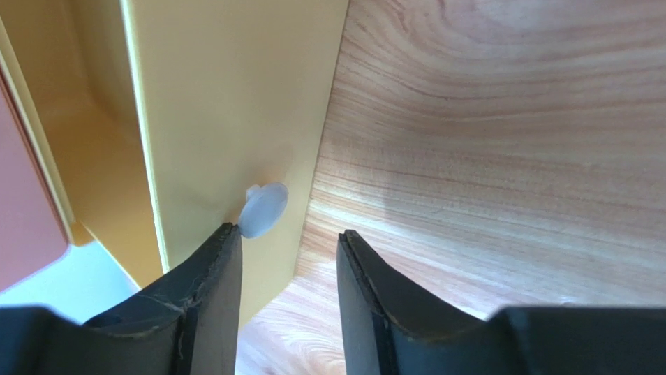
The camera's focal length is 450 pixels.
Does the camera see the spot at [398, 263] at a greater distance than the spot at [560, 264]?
yes
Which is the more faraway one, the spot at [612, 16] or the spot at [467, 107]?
Probably the spot at [467, 107].
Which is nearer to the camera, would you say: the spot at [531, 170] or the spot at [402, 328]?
Looks like the spot at [402, 328].
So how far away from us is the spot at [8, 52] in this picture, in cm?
Looks like 14.4 centimeters.
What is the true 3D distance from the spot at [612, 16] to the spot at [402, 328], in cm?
Close to 7.2 centimeters.
